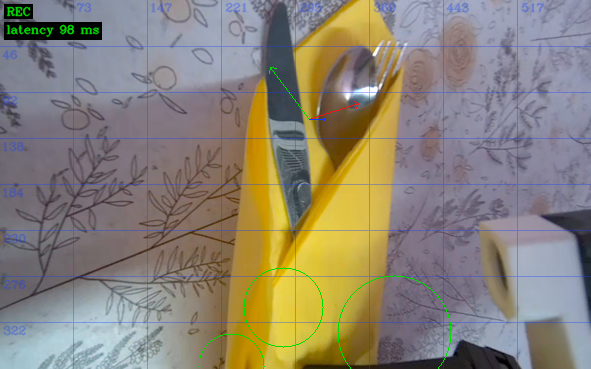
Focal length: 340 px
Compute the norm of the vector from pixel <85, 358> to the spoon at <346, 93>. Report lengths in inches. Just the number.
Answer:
5.8
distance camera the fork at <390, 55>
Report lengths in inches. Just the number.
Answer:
7.1
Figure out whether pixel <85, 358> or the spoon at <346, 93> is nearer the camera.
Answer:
pixel <85, 358>
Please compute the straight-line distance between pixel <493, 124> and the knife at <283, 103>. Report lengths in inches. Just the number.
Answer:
7.3
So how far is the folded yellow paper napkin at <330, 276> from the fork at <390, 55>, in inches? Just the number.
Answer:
4.3
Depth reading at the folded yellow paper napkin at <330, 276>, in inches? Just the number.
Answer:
6.4
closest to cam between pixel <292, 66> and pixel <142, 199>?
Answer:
pixel <142, 199>
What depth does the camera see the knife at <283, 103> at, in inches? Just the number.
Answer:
5.8
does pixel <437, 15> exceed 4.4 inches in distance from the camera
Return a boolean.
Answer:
true
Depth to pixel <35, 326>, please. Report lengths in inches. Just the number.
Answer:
4.0
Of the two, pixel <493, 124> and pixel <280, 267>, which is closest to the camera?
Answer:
pixel <280, 267>
